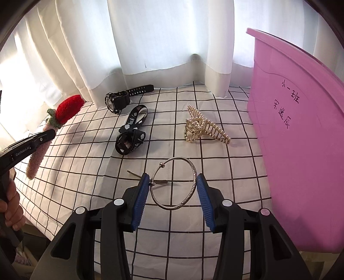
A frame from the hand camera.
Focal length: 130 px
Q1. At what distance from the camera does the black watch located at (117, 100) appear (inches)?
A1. 10.7

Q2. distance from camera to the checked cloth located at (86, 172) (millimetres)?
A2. 218

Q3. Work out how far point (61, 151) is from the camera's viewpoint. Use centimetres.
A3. 26.4

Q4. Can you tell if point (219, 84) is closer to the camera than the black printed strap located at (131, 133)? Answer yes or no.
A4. No

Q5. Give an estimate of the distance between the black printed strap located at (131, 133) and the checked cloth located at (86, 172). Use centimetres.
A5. 12.4

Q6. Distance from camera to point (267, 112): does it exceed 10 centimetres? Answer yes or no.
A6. Yes

